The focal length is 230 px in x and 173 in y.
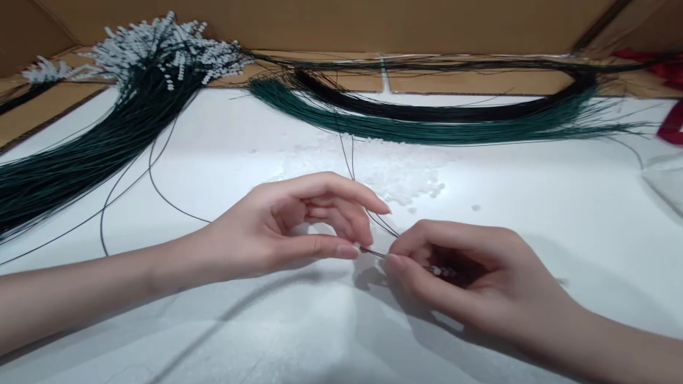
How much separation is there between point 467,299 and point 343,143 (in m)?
0.196

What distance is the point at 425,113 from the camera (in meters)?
0.296

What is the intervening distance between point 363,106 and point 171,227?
0.278 meters

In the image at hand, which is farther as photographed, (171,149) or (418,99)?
(418,99)

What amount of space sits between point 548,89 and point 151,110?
0.547 meters

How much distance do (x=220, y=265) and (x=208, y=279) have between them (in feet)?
0.062

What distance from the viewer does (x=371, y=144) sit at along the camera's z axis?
25.8 centimetres

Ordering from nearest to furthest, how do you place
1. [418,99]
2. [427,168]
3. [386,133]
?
[427,168]
[386,133]
[418,99]

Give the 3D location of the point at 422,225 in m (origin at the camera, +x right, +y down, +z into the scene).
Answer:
(0.048, 0.026, 0.143)

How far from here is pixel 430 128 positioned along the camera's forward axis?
0.267 meters

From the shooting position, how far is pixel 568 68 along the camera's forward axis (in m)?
0.355

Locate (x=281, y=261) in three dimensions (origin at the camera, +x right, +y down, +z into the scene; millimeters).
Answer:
(-33, 51, 136)

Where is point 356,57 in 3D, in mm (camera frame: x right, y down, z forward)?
(27, -323, 386)

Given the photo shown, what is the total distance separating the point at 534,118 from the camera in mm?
276

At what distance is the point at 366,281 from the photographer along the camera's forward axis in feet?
0.581

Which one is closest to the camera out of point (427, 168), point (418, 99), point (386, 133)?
point (427, 168)

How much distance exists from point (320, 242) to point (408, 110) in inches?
10.10

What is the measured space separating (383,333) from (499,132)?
28.6cm

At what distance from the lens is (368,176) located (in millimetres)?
229

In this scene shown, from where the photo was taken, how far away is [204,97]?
31.5 cm

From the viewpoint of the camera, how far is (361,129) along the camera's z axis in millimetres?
267
